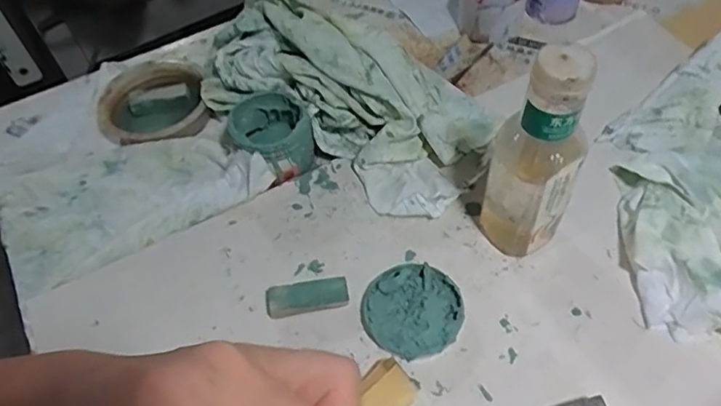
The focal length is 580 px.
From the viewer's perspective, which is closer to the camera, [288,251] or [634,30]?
[288,251]

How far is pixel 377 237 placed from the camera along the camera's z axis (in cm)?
53.7

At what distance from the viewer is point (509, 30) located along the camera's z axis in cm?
71.1

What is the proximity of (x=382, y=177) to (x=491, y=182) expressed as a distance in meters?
0.12

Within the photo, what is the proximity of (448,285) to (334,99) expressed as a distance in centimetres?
21.4

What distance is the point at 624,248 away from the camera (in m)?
0.52

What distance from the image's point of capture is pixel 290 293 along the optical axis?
0.49m

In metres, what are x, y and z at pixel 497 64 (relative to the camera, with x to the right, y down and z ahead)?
(0.165, -0.166, 0.695)

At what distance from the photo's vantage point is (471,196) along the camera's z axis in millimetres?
556

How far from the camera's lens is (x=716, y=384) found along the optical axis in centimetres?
44.7

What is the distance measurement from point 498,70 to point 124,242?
0.46 m

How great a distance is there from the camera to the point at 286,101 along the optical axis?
58.5cm

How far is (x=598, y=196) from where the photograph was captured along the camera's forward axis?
1.822 ft

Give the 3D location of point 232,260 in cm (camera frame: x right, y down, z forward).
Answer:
(-11.9, 5.3, 53.5)

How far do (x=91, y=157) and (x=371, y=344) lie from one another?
0.37 metres

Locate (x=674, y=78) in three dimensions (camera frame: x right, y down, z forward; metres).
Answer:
(0.338, -0.134, 0.624)

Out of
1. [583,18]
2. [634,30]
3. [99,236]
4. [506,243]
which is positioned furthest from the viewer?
[583,18]

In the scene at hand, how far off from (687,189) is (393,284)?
0.28 metres

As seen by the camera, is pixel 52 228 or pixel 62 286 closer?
pixel 62 286

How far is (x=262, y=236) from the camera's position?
21.46 inches

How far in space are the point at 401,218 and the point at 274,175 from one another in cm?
13.2

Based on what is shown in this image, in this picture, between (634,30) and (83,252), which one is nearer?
(83,252)

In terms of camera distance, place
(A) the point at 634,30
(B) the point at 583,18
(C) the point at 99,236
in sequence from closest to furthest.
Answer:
(C) the point at 99,236
(A) the point at 634,30
(B) the point at 583,18
